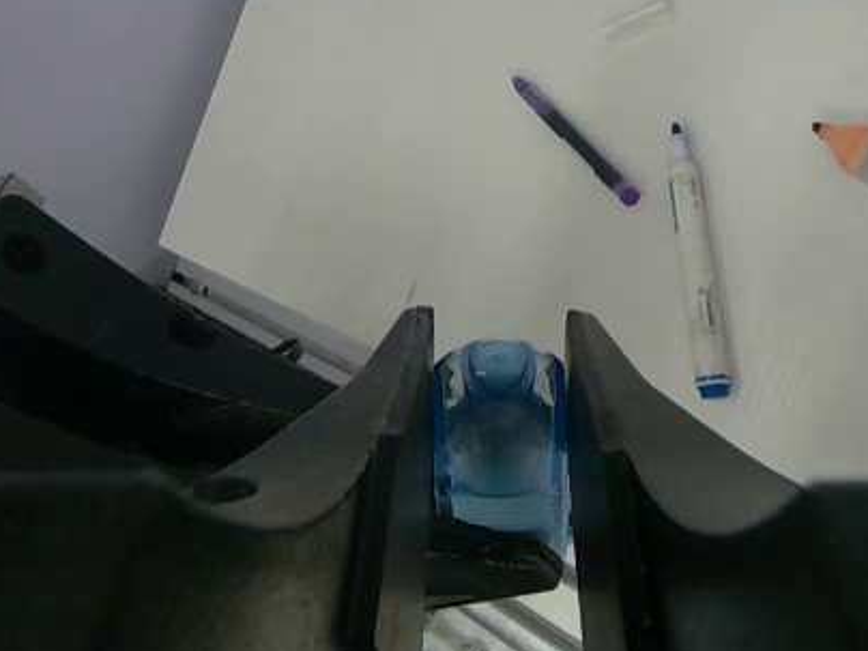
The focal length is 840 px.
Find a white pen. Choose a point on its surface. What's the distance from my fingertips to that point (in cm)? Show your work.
Where the fingertips would meet: pixel (501, 336), depth ≈ 14.9 cm
White pen: pixel (686, 183), depth ≈ 41.1 cm
Ahead = object depth - fingertip depth = 41.1 - 14.9 = 26.2 cm
Right of the fingertips ≈ 8.7 cm
Down from the fingertips ≈ -4.0 cm
Distance = √(ahead² + right² + down²) = √(26.2² + 8.7² + (-4.0)²) = 27.9 cm
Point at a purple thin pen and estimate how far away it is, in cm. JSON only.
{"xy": [533, 97], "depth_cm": 48.4}
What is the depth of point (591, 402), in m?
0.101
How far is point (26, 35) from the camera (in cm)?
59.7
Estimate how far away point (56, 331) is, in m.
0.144
